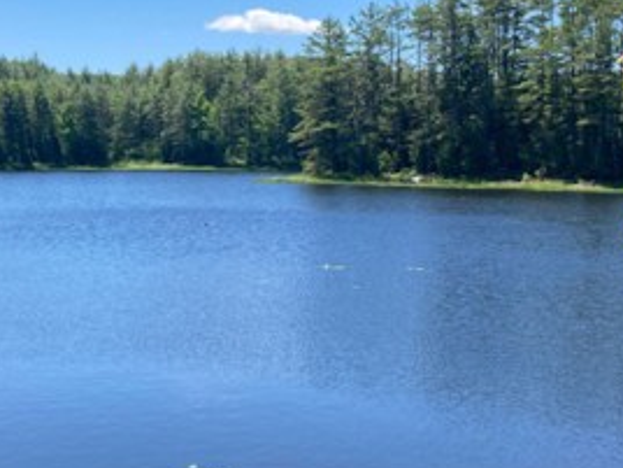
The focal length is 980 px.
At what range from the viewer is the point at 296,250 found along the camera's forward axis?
46.7 metres

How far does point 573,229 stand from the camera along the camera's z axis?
56440mm

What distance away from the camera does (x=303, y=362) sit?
77.7 feet

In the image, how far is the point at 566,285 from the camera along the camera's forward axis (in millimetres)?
35739

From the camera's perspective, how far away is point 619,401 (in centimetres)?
2050

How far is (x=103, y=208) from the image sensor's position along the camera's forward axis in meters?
74.3

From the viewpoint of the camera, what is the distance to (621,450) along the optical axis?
17.3 m
